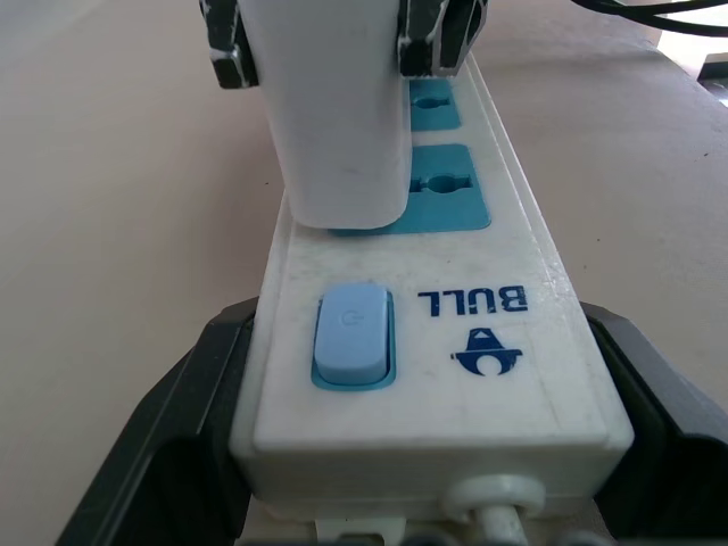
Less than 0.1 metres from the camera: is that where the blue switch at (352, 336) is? Yes.
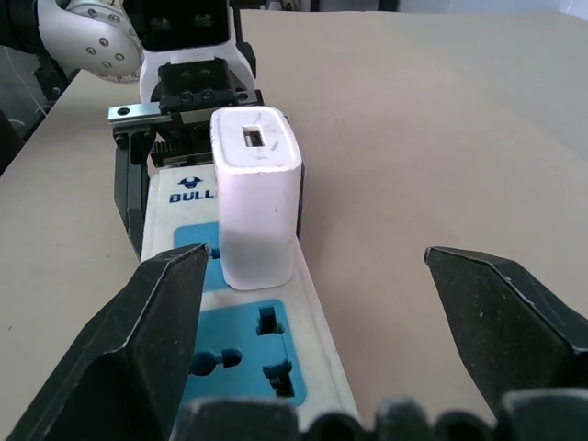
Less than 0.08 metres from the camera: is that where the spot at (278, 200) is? No.
